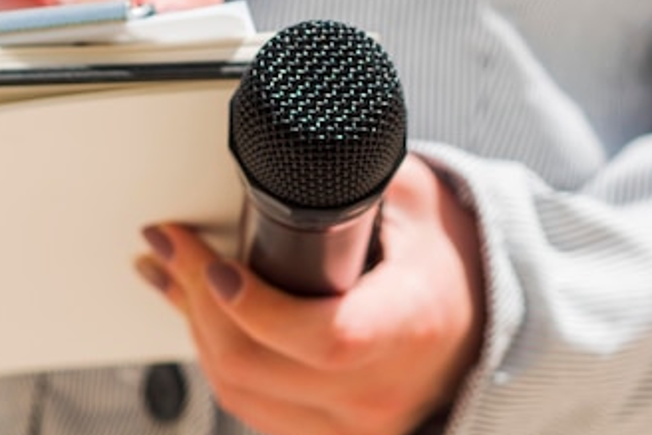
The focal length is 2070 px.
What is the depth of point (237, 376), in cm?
70.6
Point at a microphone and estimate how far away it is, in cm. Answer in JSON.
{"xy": [317, 153], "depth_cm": 55.7}
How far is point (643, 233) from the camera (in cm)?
81.1
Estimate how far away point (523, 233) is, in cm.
77.4
